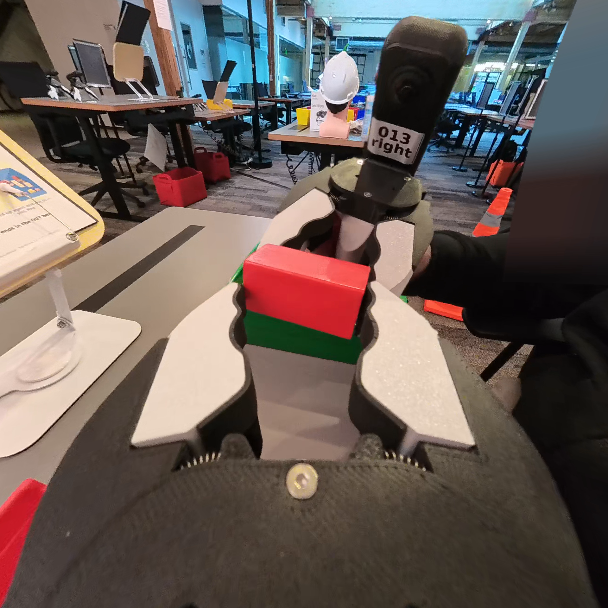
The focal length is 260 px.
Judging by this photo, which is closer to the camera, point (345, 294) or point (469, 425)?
point (469, 425)

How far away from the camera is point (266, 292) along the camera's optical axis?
130mm

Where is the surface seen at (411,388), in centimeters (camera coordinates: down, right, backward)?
(2.4, 3.0, -7.1)

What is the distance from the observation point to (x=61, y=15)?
468.8 cm

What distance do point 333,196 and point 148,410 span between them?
18.6 centimetres

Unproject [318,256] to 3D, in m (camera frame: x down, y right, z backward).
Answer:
(-0.025, 0.008, -0.137)

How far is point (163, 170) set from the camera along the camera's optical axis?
324.1 cm

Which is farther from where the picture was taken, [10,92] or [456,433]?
[10,92]

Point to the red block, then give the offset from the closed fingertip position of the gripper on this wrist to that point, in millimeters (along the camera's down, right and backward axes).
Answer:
(304, 293), offset (5, 0, 19)

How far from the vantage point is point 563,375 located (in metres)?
0.29

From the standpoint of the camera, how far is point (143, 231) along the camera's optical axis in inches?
28.80

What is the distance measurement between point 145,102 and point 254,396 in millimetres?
2718

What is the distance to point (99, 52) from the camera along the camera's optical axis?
93.89 inches

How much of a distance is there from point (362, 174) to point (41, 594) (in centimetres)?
23.8

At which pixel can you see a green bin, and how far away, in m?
[296,338], 0.393 m

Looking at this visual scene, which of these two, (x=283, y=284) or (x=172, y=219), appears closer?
(x=283, y=284)

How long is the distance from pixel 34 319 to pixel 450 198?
3858 millimetres

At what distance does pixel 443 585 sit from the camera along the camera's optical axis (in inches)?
1.48

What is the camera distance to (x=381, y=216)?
18.8 centimetres

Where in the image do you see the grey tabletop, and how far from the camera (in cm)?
[138, 279], 56.1 cm
